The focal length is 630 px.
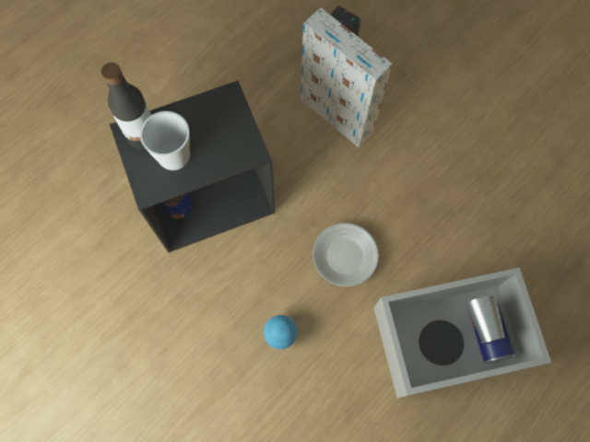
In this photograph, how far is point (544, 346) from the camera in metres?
1.280

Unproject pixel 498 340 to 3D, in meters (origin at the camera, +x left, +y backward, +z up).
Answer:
(-0.416, -1.299, -0.244)

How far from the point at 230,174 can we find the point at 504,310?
0.696 m

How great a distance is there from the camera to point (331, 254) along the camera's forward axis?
57.27 inches

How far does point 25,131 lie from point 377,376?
1.019 meters

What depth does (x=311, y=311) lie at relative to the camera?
1418 millimetres

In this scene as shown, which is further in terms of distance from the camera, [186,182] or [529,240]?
[529,240]

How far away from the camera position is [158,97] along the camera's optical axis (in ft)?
5.184

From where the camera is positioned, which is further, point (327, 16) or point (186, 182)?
point (327, 16)

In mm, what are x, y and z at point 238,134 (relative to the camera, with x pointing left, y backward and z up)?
(108, -1213, 165)

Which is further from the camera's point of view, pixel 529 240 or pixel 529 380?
pixel 529 240

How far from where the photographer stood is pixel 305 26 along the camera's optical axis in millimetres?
1286

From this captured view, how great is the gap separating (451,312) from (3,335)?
99.1 cm

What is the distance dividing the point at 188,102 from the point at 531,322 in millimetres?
821

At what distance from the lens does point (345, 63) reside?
1280 millimetres

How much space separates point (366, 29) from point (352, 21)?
9.4cm

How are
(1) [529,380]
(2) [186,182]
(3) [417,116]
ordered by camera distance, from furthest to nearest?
(3) [417,116] → (1) [529,380] → (2) [186,182]

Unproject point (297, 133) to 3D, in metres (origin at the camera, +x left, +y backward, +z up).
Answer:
(-0.006, -1.553, 0.215)

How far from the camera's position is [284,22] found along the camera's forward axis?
1.651 metres

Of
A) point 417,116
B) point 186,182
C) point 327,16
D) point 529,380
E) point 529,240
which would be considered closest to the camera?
point 186,182

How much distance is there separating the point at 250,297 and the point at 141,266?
0.259 metres

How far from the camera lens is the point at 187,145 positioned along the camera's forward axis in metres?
1.128

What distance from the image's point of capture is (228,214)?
1.482m
